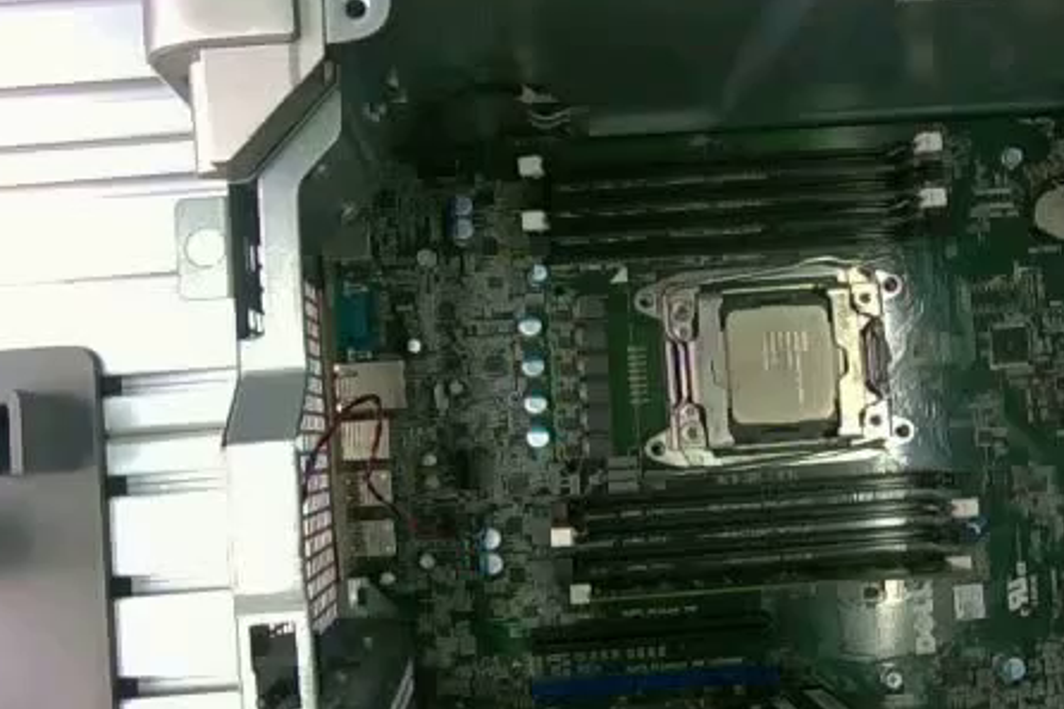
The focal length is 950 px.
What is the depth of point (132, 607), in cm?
37.0
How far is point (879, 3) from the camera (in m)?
0.250
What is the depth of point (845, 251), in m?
0.361
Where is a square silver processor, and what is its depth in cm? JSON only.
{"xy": [783, 359], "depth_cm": 35.3}
